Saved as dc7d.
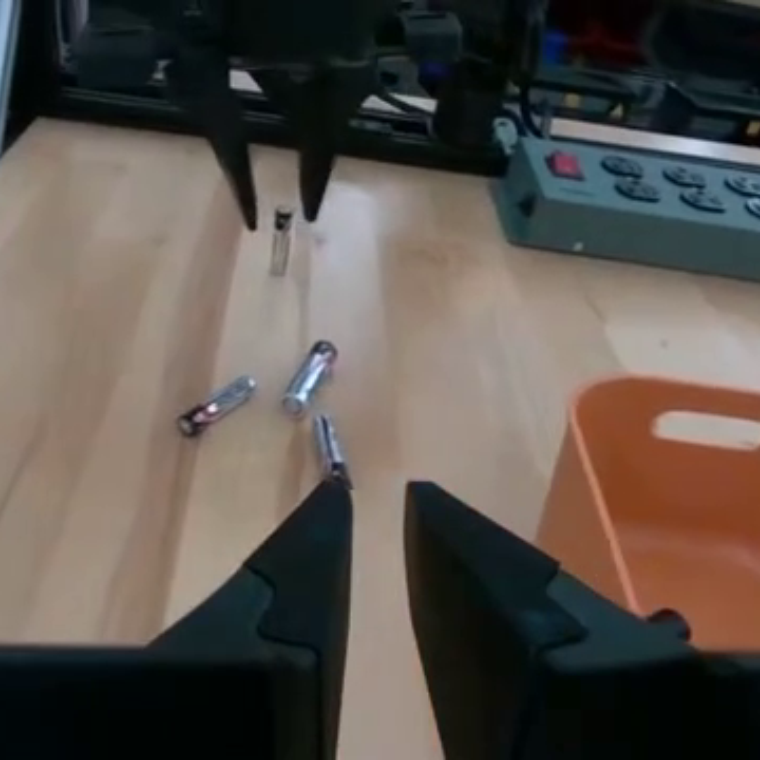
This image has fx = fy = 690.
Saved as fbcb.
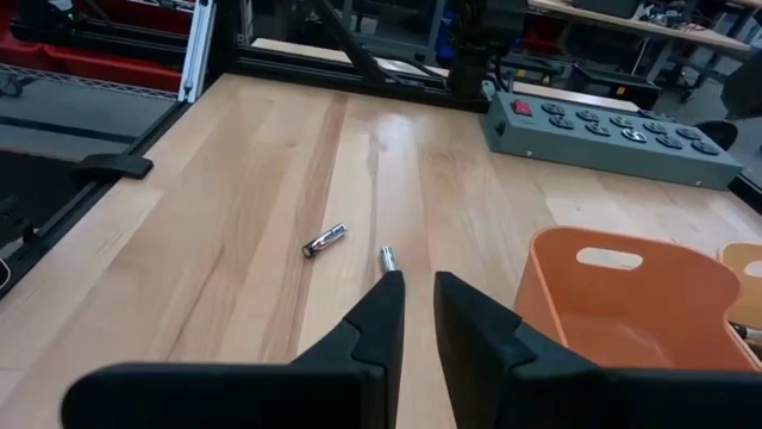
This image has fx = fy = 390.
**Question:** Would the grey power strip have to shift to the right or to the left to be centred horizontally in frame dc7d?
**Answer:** left

